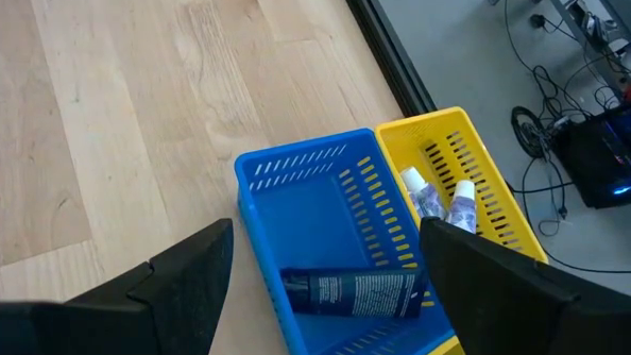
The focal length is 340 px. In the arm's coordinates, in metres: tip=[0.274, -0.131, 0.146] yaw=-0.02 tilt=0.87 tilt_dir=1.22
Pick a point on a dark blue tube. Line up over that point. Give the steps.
Dark blue tube: pixel (355, 291)
Spot straight below the gripper: (230, 288)
Gap right in the picture ≈ 0.074 m
Gap up in the picture ≈ -0.004 m
Picture right, in the arm's axes = (cos(yaw), sin(yaw)) = (cos(-0.02), sin(-0.02)) = (1.000, -0.020)
Picture up, in the arm's axes = (-sin(yaw), cos(yaw)) = (0.020, 1.000)
Move = gap right × picture right + gap up × picture up = 0.074 × (1.000, -0.020) + (-0.004) × (0.020, 1.000) = (0.074, -0.005) m
Target = tip + move = (0.274, -0.131) + (0.074, -0.005) = (0.348, -0.136) m
Distance to move = √(0.074² + (-0.005)²) = 0.074 m
Lined up to begin with (within 0.02 m)? 0.074 ≥ 0.02, so no
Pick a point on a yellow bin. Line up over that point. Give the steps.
Yellow bin: pixel (482, 171)
Spot straight below the gripper: (230, 288)
Gap right in the picture ≈ 0.204 m
Gap up in the picture ≈ 0.102 m
Picture right, in the arm's axes = (cos(yaw), sin(yaw)) = (cos(-0.02), sin(-0.02)) = (1.000, -0.020)
Picture up, in the arm's axes = (-sin(yaw), cos(yaw)) = (0.020, 1.000)
Move = gap right × picture right + gap up × picture up = 0.204 × (1.000, -0.020) + 0.102 × (0.020, 1.000) = (0.206, 0.098) m
Target = tip + move = (0.274, -0.131) + (0.206, 0.098) = (0.480, -0.033) m
Distance to move = √(0.206² + 0.098²) = 0.228 m
Lined up to begin with (within 0.02 m)? 0.228 ≥ 0.02, so no
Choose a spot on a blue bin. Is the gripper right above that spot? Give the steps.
Blue bin: pixel (317, 224)
Spot straight below the gripper: (230, 288)
Gap right in the picture ≈ 0.064 m
Gap up in the picture ≈ 0.051 m
Picture right, in the arm's axes = (cos(yaw), sin(yaw)) = (cos(-0.02), sin(-0.02)) = (1.000, -0.020)
Picture up, in the arm's axes = (-sin(yaw), cos(yaw)) = (0.020, 1.000)
Move = gap right × picture right + gap up × picture up = 0.064 × (1.000, -0.020) + 0.051 × (0.020, 1.000) = (0.065, 0.050) m
Target = tip + move = (0.274, -0.131) + (0.065, 0.050) = (0.339, -0.081) m
Distance to move = √(0.065² + 0.050²) = 0.082 m
Lined up (within 0.02 m)? 0.082 ≥ 0.02, so no
